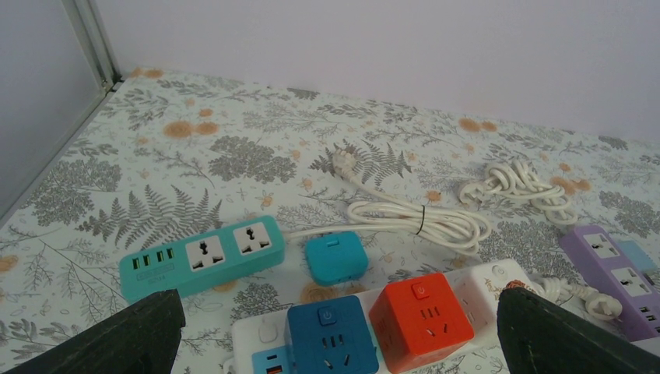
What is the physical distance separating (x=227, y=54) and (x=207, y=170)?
0.229 m

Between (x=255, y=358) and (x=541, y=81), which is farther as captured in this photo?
(x=541, y=81)

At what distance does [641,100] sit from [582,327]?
0.754m

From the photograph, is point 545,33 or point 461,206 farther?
point 545,33

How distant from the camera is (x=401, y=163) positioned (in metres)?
0.522

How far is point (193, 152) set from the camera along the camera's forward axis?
1.551 feet

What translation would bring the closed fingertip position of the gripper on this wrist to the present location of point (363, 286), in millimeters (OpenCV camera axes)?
(34, 78, 282)

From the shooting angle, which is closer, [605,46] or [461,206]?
[461,206]

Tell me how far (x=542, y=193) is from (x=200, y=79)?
0.576 m

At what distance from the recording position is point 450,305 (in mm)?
280

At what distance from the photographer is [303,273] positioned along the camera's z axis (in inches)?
14.84

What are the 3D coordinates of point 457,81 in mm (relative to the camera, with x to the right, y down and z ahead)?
(220, -182, 586)

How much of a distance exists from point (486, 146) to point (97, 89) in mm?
682

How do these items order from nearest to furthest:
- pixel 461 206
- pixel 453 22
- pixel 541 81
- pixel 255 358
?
pixel 255 358, pixel 461 206, pixel 453 22, pixel 541 81

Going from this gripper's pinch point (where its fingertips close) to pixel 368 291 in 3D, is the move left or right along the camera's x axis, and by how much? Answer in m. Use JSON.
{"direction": "right", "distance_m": 0.036}

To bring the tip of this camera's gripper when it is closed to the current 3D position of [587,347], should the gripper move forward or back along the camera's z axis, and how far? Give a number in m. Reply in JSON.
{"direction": "back", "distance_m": 0.033}

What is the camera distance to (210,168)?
17.99 inches

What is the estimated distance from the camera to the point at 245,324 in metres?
0.304

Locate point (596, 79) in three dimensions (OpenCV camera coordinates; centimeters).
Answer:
(45.5, -18.2, 57.1)

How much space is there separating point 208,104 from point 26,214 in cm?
27.8

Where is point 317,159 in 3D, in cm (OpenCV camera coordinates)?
(-2.1, -3.9, 50.0)

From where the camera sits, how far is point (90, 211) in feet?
1.271

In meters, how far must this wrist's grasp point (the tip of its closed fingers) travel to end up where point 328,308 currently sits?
0.176

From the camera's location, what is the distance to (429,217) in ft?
1.347

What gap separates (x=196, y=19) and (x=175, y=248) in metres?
0.376

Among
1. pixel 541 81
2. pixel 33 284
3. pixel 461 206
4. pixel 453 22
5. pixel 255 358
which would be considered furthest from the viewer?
pixel 541 81

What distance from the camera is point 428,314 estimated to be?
0.273 m
